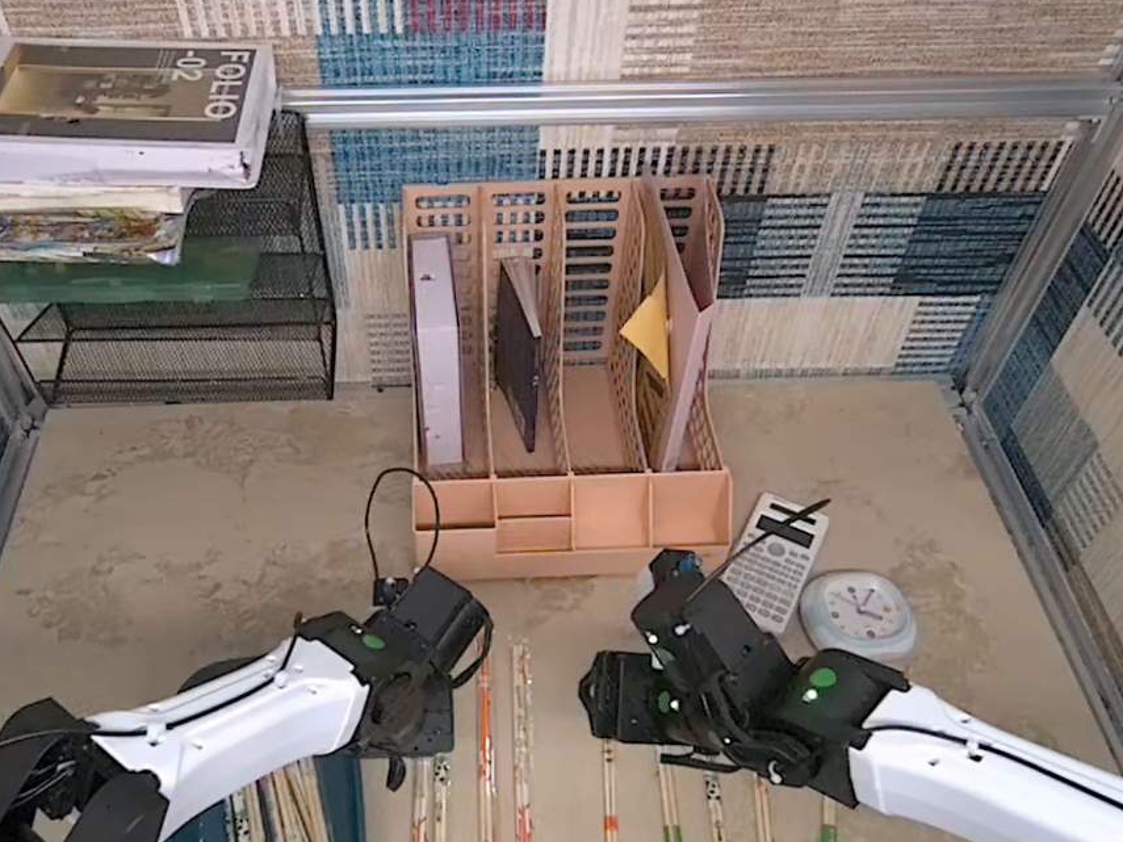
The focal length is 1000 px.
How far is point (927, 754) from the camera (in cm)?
53.7
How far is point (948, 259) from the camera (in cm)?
114.6
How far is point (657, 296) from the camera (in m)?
0.924
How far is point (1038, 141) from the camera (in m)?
1.030
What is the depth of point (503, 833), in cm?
88.6
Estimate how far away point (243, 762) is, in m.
0.548
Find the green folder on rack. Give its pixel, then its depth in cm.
(210, 272), 104.9 cm
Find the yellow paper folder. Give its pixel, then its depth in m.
(645, 329), 0.919 m
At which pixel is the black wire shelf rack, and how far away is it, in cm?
(280, 346), 122.2 cm
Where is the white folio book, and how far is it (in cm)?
(166, 114), 84.7 cm
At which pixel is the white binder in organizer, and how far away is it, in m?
(434, 294), 1.039 m
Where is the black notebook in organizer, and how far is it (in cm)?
(516, 300), 107.0 cm
